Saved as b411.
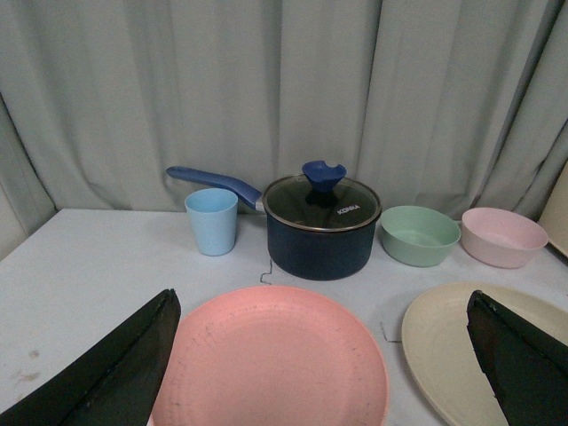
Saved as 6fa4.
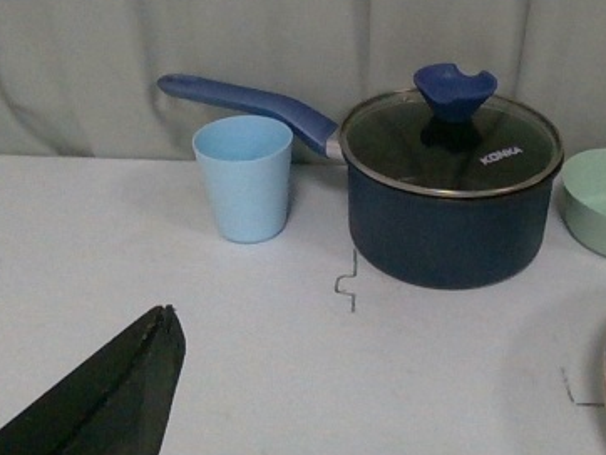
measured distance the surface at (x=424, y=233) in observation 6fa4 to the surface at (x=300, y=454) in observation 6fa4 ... 16.8 centimetres
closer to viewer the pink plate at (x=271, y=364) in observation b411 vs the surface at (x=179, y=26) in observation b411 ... The pink plate at (x=271, y=364) in observation b411
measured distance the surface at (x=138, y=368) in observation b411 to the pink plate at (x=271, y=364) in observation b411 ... 32.8 centimetres
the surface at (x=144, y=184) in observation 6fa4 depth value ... 63.4 centimetres
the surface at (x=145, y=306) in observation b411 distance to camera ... 8.9 centimetres
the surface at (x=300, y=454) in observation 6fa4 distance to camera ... 39.1 centimetres
